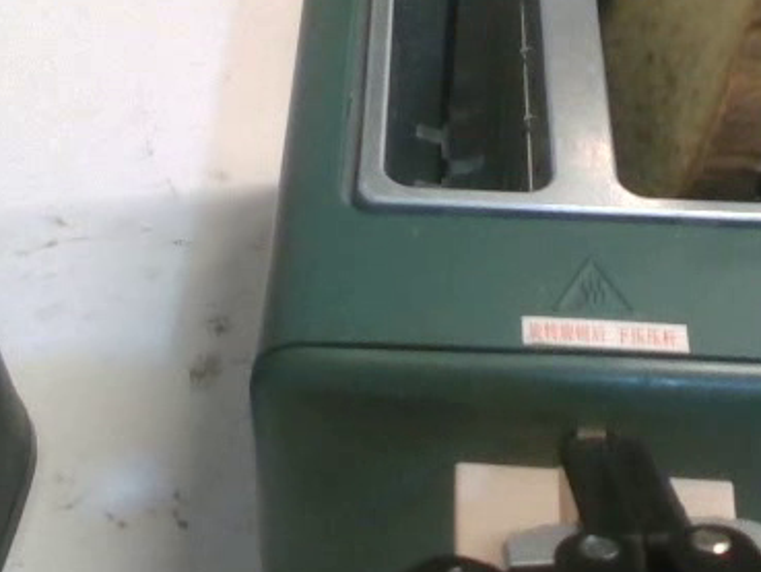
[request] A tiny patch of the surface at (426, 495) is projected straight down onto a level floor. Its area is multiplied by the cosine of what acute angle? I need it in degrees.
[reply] 89 degrees.
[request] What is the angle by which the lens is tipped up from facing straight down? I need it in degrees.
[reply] 42 degrees.
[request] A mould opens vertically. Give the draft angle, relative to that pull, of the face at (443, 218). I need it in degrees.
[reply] 85 degrees.
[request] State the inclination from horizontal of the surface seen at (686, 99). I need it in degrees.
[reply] 81 degrees.
